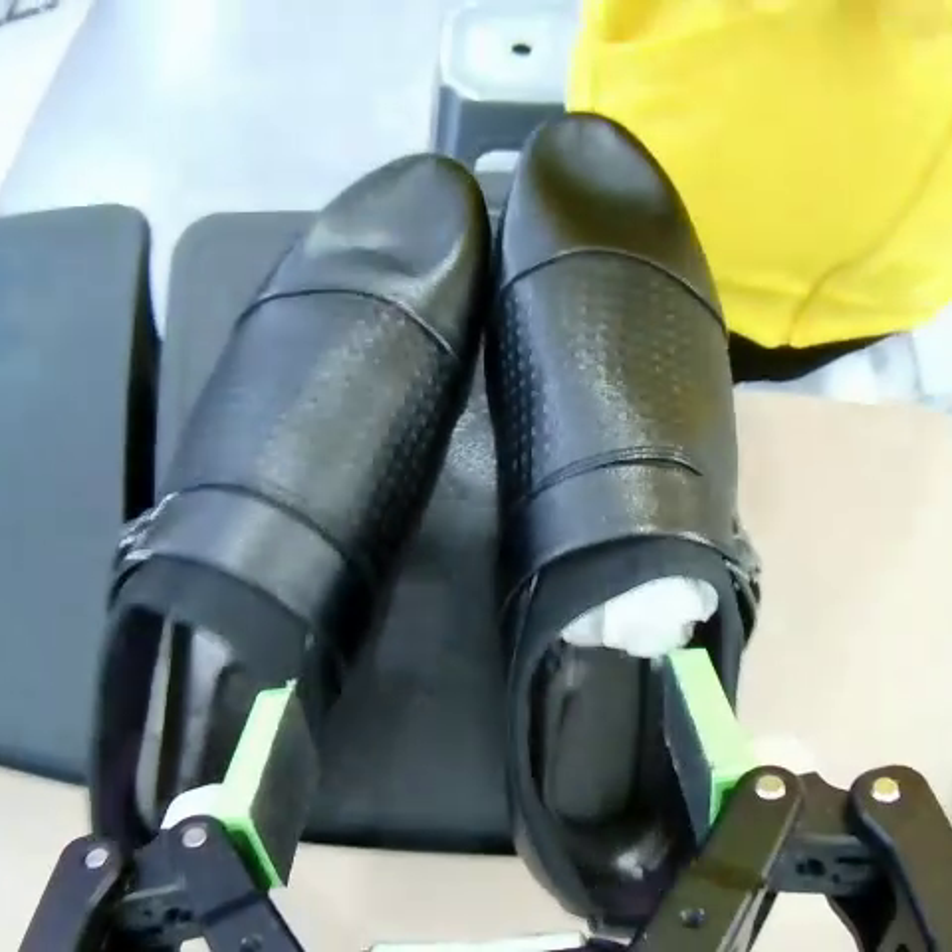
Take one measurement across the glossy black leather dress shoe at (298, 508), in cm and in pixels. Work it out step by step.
Real size ≈ 7.4 cm
Endpoints: (178, 447), (396, 558)
Size in the image = sqrt((396 - 178)^2 + (558 - 447)^2) = 245 px
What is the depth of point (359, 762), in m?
0.267
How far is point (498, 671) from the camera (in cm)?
26.8
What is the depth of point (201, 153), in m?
1.448
